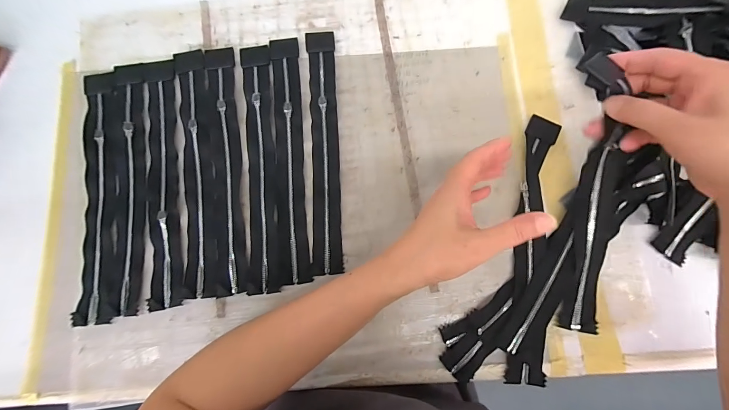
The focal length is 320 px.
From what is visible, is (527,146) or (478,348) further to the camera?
(527,146)

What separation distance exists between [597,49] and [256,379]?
1.630 ft

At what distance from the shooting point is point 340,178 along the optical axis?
0.368m

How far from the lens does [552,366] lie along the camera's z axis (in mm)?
327

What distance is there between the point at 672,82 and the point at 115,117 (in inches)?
21.39

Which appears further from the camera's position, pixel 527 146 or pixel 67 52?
pixel 67 52

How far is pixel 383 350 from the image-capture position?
33.6 centimetres

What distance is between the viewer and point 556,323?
0.333m

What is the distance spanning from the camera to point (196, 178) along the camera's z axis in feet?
1.207

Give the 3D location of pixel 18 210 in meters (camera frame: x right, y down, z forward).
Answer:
(-0.458, 0.007, 0.426)

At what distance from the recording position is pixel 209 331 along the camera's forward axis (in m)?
0.336

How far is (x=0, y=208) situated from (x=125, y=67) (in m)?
0.232

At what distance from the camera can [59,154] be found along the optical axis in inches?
14.38

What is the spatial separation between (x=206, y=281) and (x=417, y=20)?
0.397 meters

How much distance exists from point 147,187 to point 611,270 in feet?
1.701

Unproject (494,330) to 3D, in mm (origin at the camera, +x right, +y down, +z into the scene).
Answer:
(133, 129, 329)

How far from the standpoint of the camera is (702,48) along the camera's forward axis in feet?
1.062

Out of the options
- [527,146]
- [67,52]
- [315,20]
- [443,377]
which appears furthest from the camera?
[67,52]

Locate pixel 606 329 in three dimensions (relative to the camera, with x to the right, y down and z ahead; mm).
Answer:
(253, 130, 336)

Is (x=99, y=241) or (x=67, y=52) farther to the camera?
(x=67, y=52)

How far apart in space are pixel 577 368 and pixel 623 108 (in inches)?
9.97

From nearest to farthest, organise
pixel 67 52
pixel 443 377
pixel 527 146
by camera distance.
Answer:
pixel 443 377
pixel 527 146
pixel 67 52

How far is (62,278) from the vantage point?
1.101 ft
